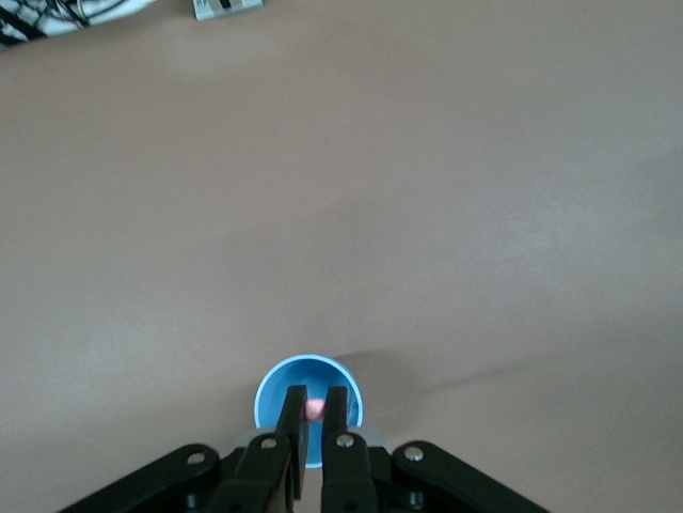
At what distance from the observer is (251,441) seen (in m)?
0.120

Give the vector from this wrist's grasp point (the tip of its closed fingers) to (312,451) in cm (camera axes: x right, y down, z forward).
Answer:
(-0.5, 3.6, 4.0)

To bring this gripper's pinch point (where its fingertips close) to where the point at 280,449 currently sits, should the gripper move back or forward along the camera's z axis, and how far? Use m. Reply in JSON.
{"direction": "back", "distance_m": 0.049}

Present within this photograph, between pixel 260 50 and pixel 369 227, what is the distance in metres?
0.243

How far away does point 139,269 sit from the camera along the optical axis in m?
0.436

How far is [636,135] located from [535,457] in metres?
0.335

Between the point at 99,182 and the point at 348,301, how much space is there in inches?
12.18

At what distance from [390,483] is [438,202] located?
0.347m

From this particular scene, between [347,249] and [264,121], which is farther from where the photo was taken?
[264,121]

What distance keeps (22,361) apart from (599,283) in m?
0.590

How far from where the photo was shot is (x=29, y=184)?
1.526 feet

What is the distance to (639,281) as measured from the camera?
15.46 inches

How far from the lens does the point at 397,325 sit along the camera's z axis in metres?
0.404

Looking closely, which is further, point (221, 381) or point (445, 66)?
point (445, 66)

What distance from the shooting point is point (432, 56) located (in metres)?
0.453

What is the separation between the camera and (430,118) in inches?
17.34

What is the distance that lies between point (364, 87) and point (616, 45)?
272 mm

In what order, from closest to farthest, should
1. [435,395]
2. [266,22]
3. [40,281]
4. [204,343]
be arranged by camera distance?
[435,395], [204,343], [40,281], [266,22]

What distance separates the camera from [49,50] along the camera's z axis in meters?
0.493

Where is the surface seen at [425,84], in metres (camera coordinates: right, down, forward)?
(0.088, -0.188, 0.448)

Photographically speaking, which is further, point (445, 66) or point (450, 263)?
point (445, 66)

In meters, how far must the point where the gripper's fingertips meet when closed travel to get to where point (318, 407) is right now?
0.028

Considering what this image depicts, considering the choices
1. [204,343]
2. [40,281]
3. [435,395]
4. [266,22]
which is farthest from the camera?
[266,22]

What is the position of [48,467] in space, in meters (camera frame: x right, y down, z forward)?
(-0.294, 0.208, 0.407)

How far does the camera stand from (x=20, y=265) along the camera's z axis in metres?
0.448

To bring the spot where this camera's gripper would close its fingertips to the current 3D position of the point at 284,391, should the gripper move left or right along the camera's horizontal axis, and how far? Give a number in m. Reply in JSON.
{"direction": "left", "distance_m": 0.036}

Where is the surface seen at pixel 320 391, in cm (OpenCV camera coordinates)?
(-1.9, 10.9, 33.8)
